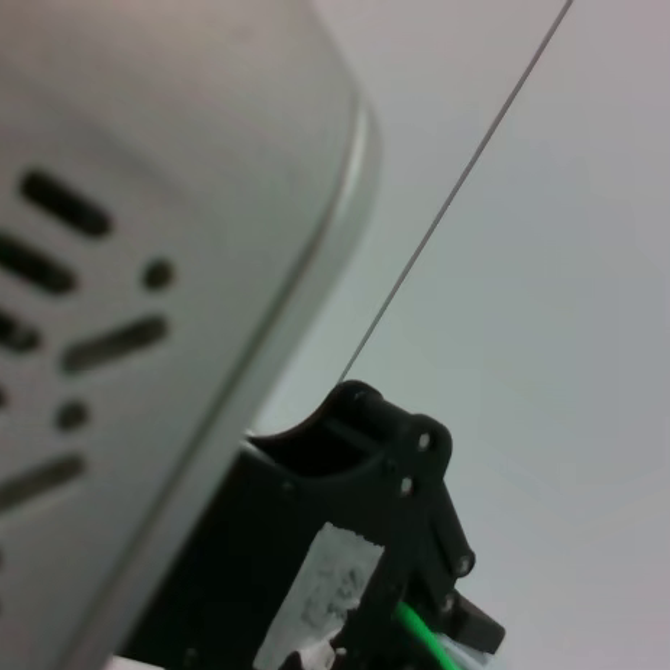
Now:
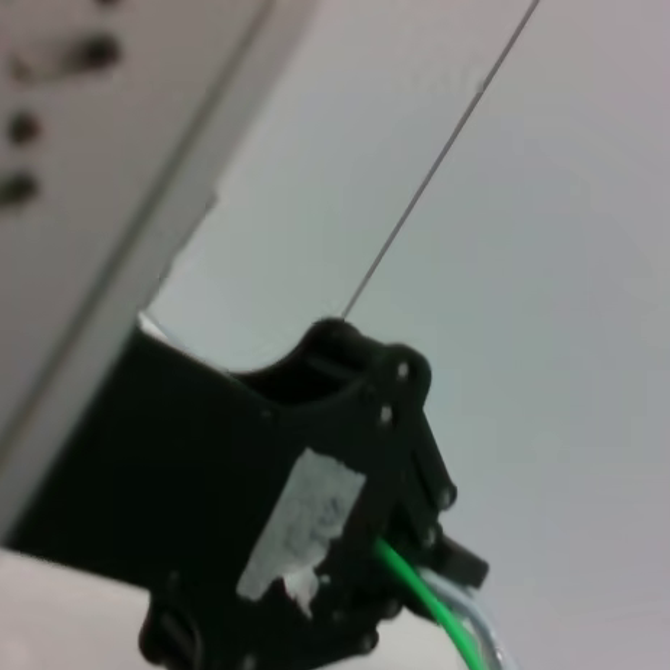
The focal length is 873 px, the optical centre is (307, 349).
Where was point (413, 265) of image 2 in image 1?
[439, 281]
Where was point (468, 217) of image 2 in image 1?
[495, 233]
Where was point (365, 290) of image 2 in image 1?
[390, 305]
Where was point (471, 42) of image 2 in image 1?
[497, 56]
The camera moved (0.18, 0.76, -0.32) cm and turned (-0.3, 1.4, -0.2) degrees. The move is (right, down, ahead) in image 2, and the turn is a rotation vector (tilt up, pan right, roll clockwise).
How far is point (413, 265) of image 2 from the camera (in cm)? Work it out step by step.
In image 1: (439, 281)
Lens distortion: small
With the camera's turn undone = (439, 281) rotated by (0.3, -1.4, 0.2) degrees = (418, 277)
Disparity in y = 277 − 265 = 12 px
Pixels from centre = 277 − 349 = -72 px
Depth = (focal length × move down − pixels from centre × move ahead) / disparity = (873 × 0.76 − (-72) × (-0.32)) / 12 = (663.48 − 23.04) / 12 = 640.44 / 12 = 53.4 cm
